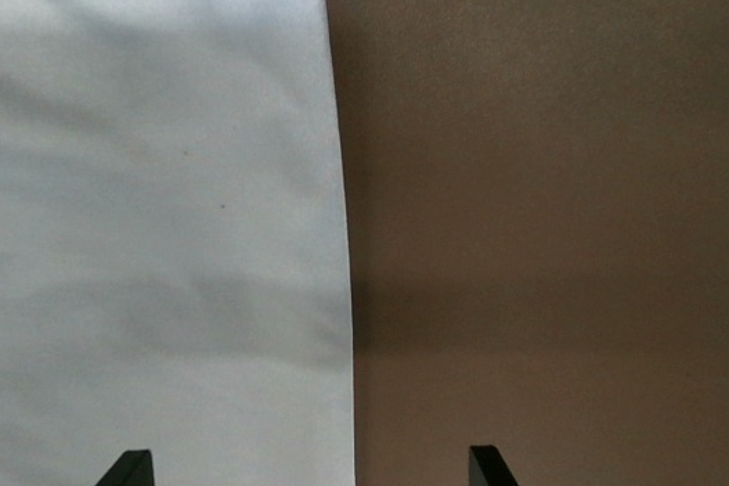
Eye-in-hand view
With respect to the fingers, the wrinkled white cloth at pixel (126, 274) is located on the left.
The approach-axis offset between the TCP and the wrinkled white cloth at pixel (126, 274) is 2.6 inches.
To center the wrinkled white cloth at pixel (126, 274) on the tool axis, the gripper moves 3.2 inches to the left and 1.8 inches up.
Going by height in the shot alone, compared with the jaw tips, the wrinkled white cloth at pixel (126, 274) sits higher.
